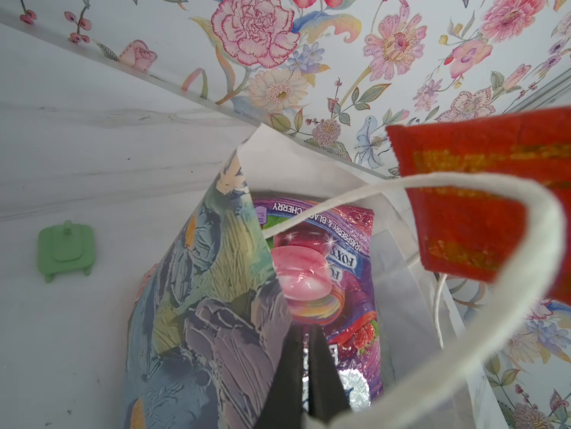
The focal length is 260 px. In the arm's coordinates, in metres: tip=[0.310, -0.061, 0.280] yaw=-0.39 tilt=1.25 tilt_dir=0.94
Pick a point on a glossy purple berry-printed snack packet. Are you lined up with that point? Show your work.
Glossy purple berry-printed snack packet: pixel (321, 252)
Spot straight below the gripper: (146, 400)
Error right in the picture ≈ 0.044 m
Error up in the picture ≈ 0.067 m
Picture right, in the arm's axes = (cos(yaw), sin(yaw)) = (cos(-0.39), sin(-0.39)) = (0.925, -0.380)
Picture up, in the arm's axes = (-sin(yaw), cos(yaw)) = (0.380, 0.925)
Move = error right × picture right + error up × picture up = 0.044 × (0.925, -0.380) + 0.067 × (0.380, 0.925) = (0.066, 0.045) m
Target = tip + move = (0.310, -0.061) + (0.066, 0.045) = (0.376, -0.016) m
Length of the move = √(0.066² + 0.045²) = 0.080 m
Lined up (within 0.02 m)? 0.080 ≥ 0.02, so no
